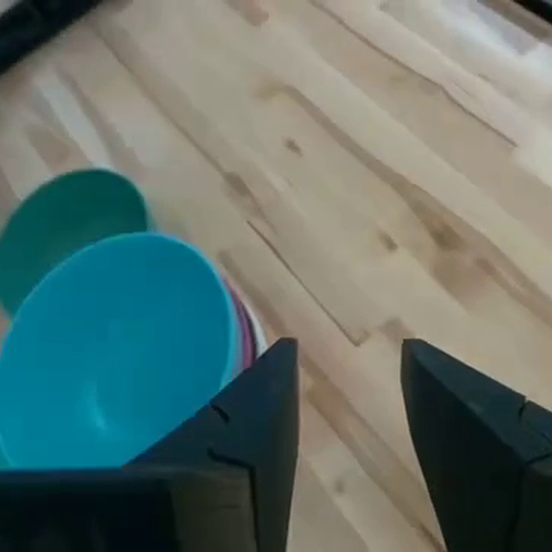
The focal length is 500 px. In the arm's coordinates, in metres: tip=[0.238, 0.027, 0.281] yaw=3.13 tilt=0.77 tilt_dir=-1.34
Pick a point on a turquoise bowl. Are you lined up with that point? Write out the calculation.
Turquoise bowl: pixel (88, 207)
Spot straight below the gripper: (417, 440)
Error right in the image ≈ -0.288 m
Error up in the image ≈ 0.210 m
Image right, in the arm's axes = (cos(yaw), sin(yaw)) = (cos(3.13), sin(3.13)) = (-1.000, 0.012)
Image up, in the arm's axes = (-sin(yaw), cos(yaw)) = (-0.012, -1.000)
Move = error right × image right + error up × image up = -0.288 × (-1.000, 0.012) + 0.210 × (-0.012, -1.000) = (0.285, -0.213) m
Goal = tip + move = (0.238, 0.027) + (0.285, -0.213) = (0.523, -0.186) m
Distance to move = √(0.285² + (-0.213)²) = 0.356 m
Lined up (within 0.02 m)? 0.356 ≥ 0.02, so no
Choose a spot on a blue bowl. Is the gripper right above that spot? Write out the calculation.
Blue bowl: pixel (121, 351)
Spot straight below the gripper: (417, 440)
Error right in the image ≈ -0.182 m
Error up in the image ≈ 0.051 m
Image right, in the arm's axes = (cos(yaw), sin(yaw)) = (cos(3.13), sin(3.13)) = (-1.000, 0.012)
Image up, in the arm's axes = (-sin(yaw), cos(yaw)) = (-0.012, -1.000)
Move = error right × image right + error up × image up = -0.182 × (-1.000, 0.012) + 0.051 × (-0.012, -1.000) = (0.181, -0.053) m
Goal = tip + move = (0.238, 0.027) + (0.181, -0.053) = (0.419, -0.026) m
Distance to move = √(0.181² + (-0.053)²) = 0.189 m
Lined up (within 0.02 m)? 0.189 ≥ 0.02, so no
